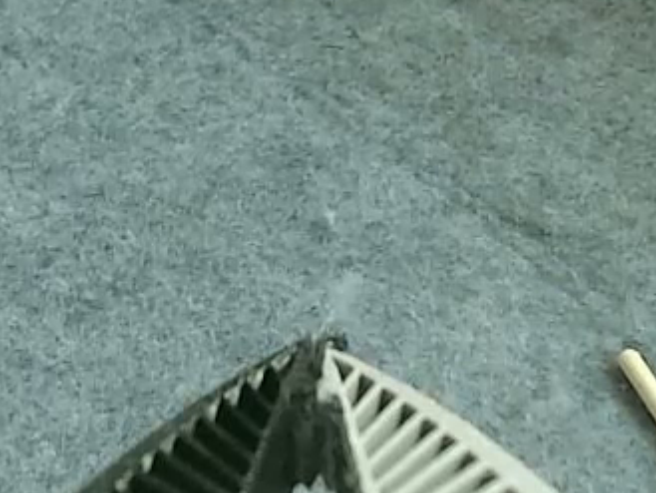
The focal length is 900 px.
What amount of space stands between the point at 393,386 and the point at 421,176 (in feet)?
0.469

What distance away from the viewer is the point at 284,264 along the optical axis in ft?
0.795

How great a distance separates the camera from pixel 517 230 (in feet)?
0.811

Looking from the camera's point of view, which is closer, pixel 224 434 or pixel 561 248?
pixel 224 434

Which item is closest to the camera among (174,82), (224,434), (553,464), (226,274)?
(224,434)

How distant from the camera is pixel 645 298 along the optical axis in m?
0.237

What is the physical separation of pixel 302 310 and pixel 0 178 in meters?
0.094

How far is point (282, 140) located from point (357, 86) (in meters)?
0.030

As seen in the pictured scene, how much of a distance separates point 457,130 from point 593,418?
0.091 m

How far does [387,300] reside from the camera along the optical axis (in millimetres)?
237

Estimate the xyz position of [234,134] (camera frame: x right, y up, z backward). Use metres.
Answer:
(-0.027, 0.033, -0.263)

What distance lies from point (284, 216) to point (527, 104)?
0.082 metres

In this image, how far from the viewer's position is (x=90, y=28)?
28.2 cm

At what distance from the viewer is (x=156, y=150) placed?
10.24 inches

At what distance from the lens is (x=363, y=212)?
25.0 centimetres

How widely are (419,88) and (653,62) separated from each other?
7.3cm

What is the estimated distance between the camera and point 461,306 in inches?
9.30

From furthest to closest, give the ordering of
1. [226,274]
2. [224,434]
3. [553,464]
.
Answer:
[226,274], [553,464], [224,434]

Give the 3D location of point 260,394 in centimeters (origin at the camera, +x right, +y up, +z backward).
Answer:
(-0.9, -2.0, -12.5)

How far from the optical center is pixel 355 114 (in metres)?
0.266

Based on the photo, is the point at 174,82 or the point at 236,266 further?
the point at 174,82

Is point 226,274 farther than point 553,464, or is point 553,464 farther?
point 226,274

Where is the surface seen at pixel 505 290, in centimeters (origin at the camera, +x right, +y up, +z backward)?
(4.7, -1.2, -23.8)
